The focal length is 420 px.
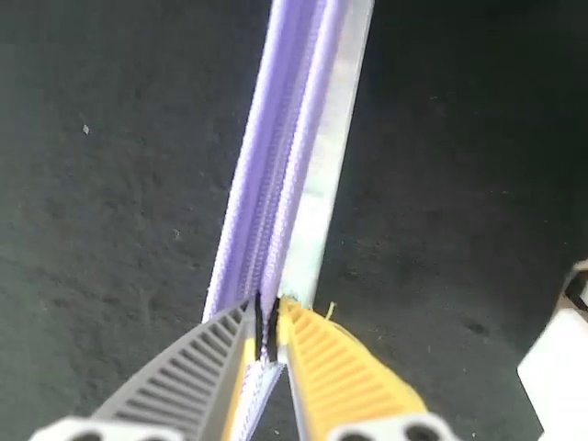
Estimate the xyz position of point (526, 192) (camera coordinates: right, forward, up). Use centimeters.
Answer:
(12.0, 20.7, 1.2)

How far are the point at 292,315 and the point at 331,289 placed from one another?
0.443 ft

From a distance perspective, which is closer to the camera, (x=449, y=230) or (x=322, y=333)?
(x=322, y=333)

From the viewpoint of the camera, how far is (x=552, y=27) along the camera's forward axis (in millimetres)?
185

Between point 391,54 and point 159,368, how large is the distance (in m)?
0.18

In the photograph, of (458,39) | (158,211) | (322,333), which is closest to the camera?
(322,333)

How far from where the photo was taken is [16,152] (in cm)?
29.7

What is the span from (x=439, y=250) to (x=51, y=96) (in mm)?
260

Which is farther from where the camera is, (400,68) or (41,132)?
(41,132)

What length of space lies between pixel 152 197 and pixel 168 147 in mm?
37

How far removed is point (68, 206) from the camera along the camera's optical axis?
298mm

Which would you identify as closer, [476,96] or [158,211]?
[476,96]

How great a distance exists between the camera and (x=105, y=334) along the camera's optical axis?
12.81 inches

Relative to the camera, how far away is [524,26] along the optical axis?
0.19m

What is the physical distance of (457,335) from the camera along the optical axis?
0.24 metres

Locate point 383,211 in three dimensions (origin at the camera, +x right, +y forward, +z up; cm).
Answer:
(5.5, 23.1, 0.2)

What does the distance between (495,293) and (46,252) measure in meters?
0.31

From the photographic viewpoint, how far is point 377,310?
250mm

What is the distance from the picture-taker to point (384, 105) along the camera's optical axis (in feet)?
0.70

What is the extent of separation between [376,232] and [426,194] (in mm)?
35

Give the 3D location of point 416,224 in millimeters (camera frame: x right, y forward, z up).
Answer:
(72, 228, -5)

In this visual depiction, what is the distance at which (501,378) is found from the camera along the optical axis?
0.781 feet

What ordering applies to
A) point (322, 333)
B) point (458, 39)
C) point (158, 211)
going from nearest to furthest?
1. point (322, 333)
2. point (458, 39)
3. point (158, 211)
